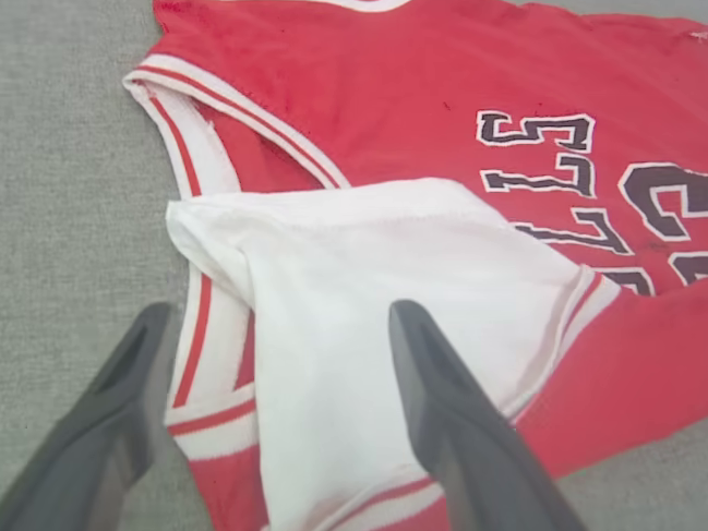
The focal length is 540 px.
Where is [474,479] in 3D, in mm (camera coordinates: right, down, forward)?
(16, 29, 72)

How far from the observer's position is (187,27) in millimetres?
238

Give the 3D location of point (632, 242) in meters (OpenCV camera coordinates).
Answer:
(0.129, -0.011, 0.259)

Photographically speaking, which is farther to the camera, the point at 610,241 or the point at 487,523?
the point at 610,241

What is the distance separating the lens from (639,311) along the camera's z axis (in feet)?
0.75

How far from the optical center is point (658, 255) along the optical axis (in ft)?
0.85

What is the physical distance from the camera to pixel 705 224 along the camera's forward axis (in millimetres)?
286

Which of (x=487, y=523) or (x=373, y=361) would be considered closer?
(x=487, y=523)

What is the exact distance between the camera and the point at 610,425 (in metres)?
0.20

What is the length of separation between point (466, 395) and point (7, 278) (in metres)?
0.15

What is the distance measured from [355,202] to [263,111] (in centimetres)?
6.4

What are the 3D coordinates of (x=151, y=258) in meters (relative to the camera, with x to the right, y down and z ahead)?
(-0.072, -0.002, 0.184)

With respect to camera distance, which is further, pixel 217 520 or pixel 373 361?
pixel 373 361

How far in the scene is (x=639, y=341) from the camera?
0.733 ft

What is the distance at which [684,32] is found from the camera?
1.281 feet

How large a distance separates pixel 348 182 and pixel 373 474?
12.0 cm

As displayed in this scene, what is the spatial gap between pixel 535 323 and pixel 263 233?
0.10 meters

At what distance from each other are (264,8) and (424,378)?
233 millimetres

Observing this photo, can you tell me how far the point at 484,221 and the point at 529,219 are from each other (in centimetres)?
5.0

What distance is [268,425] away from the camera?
0.15 meters

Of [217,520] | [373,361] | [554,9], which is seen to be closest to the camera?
[217,520]

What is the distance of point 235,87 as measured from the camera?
230 millimetres

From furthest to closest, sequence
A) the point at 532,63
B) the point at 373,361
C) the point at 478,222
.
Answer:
the point at 532,63, the point at 478,222, the point at 373,361
